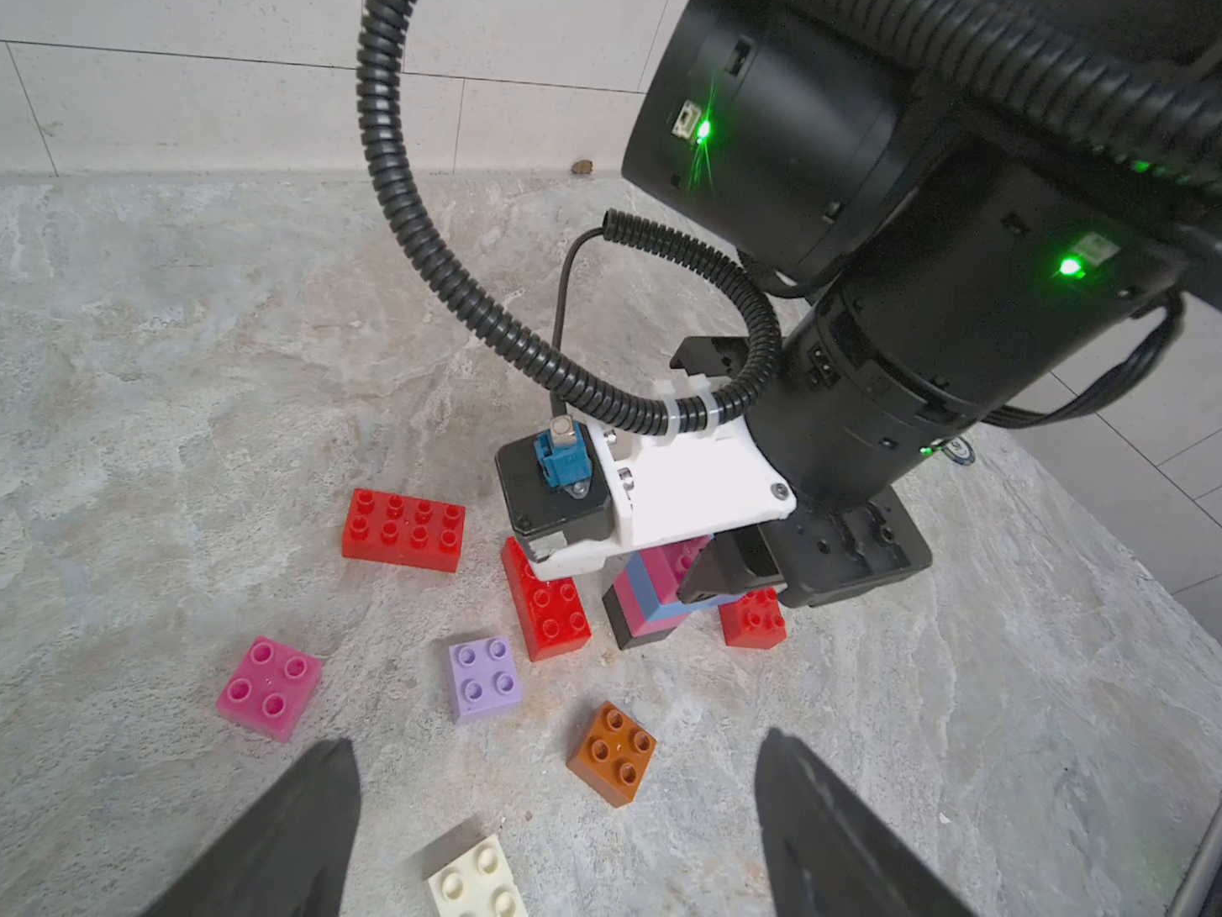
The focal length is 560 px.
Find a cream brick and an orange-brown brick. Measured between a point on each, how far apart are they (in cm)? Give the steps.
Cream brick: at (480, 878), depth ~ 22.8 cm
Orange-brown brick: at (612, 751), depth ~ 27.0 cm
Gap in the image plane ~ 6.3 cm
Depth gap = 27.0 - 22.8 = 4.2 cm
Straight-line distance = sqrt(gap in the image plane**2 + depth gap**2) = sqrt(6.3**2 + 4.2**2) = 7.6 cm
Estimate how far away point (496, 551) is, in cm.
32.9
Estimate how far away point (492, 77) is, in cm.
53.9
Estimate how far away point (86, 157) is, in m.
0.42
